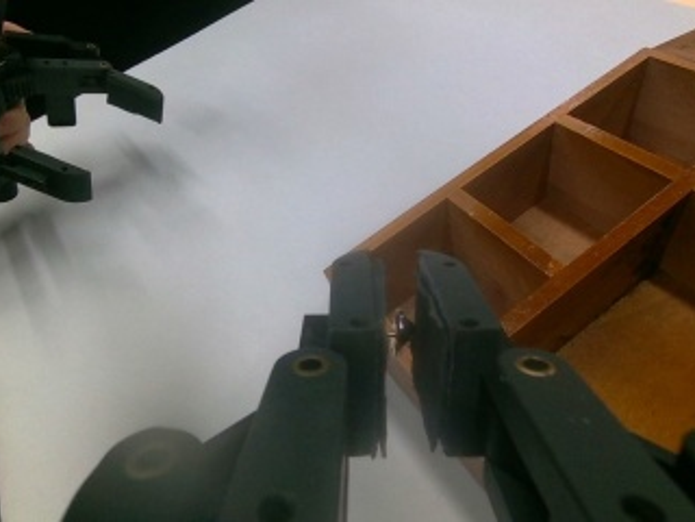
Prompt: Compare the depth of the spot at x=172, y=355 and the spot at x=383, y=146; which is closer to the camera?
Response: The spot at x=172, y=355

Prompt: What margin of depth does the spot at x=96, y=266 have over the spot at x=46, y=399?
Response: ~56mm

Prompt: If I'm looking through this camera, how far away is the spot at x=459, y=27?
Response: ~370mm

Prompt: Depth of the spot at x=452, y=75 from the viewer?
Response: ~335mm

